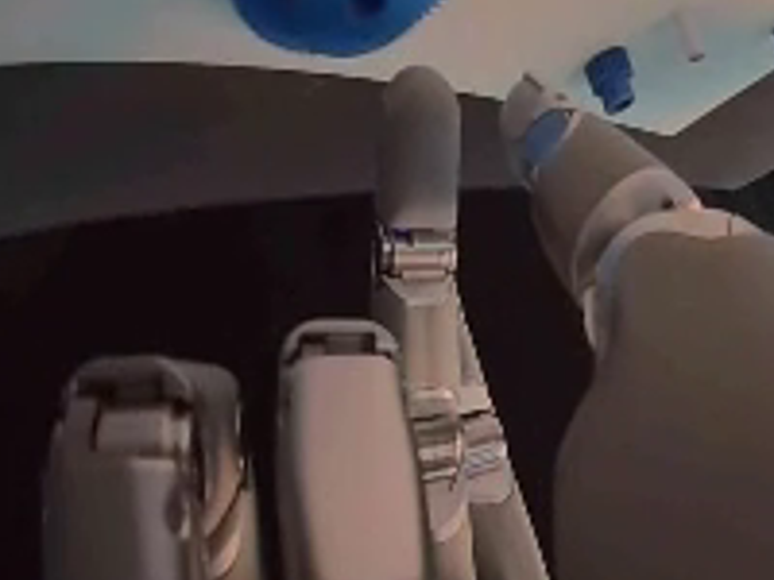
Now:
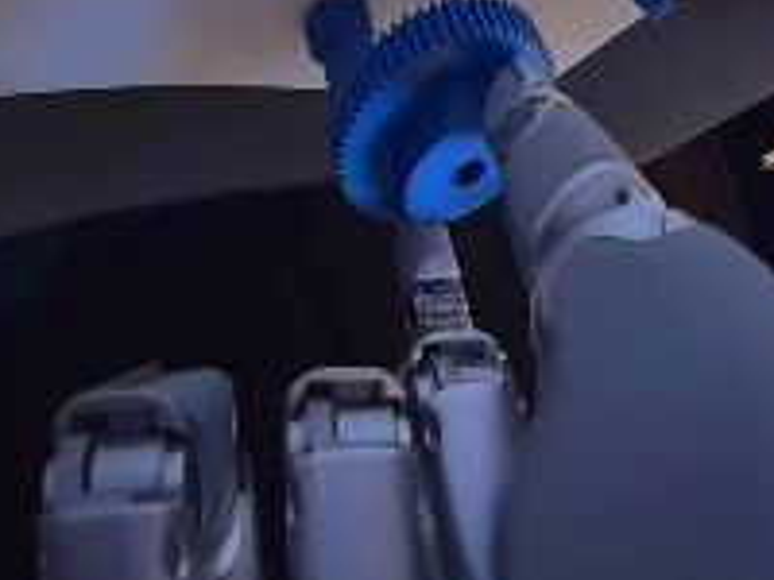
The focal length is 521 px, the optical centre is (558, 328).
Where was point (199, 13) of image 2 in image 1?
[533, 51]
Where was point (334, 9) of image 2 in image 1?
[614, 60]
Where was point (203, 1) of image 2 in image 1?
[540, 44]
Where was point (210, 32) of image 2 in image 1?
[531, 65]
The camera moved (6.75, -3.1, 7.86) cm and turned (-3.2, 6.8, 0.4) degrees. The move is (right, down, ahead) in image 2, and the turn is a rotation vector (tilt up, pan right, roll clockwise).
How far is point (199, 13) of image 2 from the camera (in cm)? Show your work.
Same point in image 1: (533, 51)
Lens distortion: too large to triangulate
Estimated depth ≈ 11.7 cm
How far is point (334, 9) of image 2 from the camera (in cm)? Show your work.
Same point in image 1: (614, 60)
Lens distortion: too large to triangulate
Estimated depth ≈ 14.1 cm
